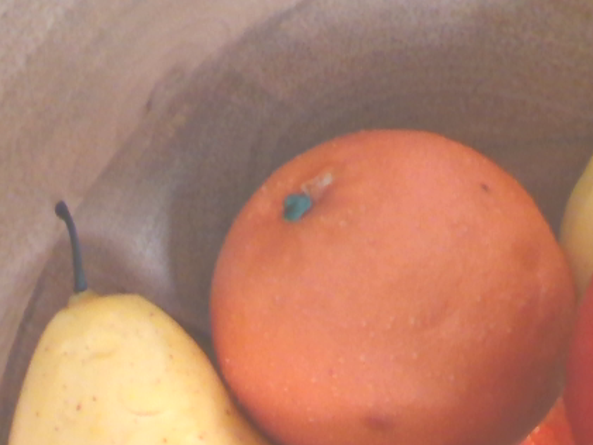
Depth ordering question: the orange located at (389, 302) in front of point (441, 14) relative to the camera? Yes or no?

yes

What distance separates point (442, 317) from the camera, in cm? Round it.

I'd estimate 13 centimetres.

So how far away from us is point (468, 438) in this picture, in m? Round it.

Around 0.13 metres.

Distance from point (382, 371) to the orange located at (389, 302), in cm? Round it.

Estimated: 1 centimetre.

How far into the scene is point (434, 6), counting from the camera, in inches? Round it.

6 inches or so.

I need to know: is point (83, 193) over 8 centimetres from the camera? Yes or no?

yes

